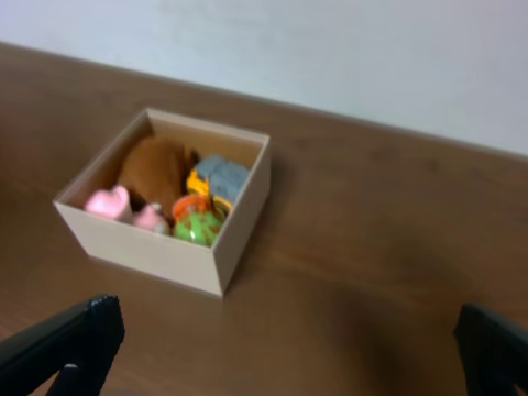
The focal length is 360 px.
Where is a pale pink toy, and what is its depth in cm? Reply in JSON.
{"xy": [109, 202], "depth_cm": 41.1}
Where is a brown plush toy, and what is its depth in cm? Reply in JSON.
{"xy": [158, 163], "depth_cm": 45.8}
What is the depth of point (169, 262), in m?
0.393
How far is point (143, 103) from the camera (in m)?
0.677
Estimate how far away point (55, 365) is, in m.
0.071
